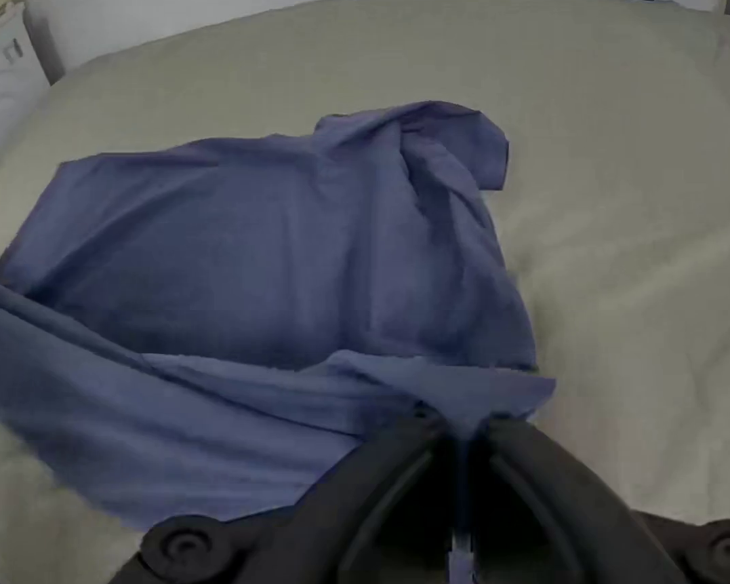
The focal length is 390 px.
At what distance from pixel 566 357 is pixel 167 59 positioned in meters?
0.955

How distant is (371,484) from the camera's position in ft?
0.242

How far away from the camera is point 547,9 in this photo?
0.520 metres

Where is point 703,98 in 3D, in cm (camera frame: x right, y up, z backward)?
(38.3, 21.6, -27.9)

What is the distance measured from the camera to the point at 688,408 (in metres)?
0.158

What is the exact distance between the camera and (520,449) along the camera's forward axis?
0.078 m

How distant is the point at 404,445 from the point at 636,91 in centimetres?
44.8

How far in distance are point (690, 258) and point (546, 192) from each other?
4.78 inches

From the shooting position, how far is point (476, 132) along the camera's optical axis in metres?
0.280

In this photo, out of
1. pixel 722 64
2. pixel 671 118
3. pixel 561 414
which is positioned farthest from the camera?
pixel 722 64

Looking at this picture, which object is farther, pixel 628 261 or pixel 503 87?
pixel 503 87

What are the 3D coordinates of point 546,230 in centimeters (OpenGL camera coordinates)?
(12.5, 4.1, -24.3)

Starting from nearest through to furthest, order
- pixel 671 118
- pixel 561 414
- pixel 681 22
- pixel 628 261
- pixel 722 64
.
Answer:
pixel 561 414
pixel 628 261
pixel 671 118
pixel 722 64
pixel 681 22

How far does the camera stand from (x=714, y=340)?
0.169m

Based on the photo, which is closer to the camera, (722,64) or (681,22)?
(722,64)

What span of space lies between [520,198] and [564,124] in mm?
118

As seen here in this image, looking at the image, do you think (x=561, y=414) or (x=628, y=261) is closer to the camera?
(x=561, y=414)

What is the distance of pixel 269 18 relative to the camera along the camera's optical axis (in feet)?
2.449

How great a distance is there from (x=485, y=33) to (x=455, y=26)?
0.203 ft

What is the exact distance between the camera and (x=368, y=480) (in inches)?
2.96

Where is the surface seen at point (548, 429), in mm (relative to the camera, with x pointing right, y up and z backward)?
(91, -76, -180)

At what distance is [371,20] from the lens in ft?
1.936

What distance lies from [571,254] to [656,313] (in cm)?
7.0
